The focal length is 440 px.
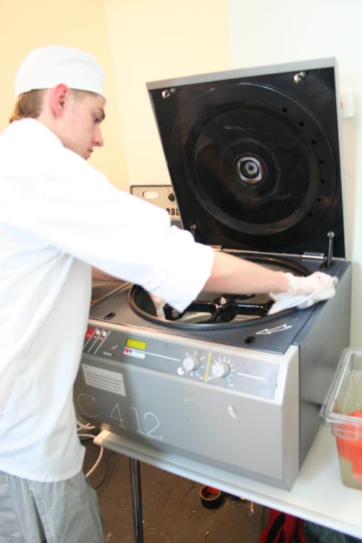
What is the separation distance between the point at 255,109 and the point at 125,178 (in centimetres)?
121

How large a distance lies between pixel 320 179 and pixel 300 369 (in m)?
0.56

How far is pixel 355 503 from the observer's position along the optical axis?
0.96 metres

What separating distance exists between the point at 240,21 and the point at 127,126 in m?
0.93

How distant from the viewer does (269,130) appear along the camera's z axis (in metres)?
1.22

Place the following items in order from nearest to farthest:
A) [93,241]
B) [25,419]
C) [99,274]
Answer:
1. [93,241]
2. [25,419]
3. [99,274]

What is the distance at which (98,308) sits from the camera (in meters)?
1.25

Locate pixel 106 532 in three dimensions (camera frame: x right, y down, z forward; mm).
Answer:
(-314, 1104, 1854)

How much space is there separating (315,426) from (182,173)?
33.4 inches

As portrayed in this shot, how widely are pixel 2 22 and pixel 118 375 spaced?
1523mm

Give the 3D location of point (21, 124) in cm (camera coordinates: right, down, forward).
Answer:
(-33, -31, 92)

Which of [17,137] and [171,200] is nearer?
[17,137]

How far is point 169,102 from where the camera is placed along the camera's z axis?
128 cm

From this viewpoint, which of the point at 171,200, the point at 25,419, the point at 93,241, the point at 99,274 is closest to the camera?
the point at 93,241

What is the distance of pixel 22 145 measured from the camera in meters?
0.87

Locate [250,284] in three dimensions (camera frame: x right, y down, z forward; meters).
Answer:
(0.15, 0.03, 0.92)

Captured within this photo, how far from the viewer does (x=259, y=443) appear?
88cm

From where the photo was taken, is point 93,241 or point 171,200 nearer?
point 93,241

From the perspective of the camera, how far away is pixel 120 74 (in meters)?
2.12

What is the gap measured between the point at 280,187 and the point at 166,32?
1049mm

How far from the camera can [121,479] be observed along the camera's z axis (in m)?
2.11

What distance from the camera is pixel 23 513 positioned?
40.3 inches
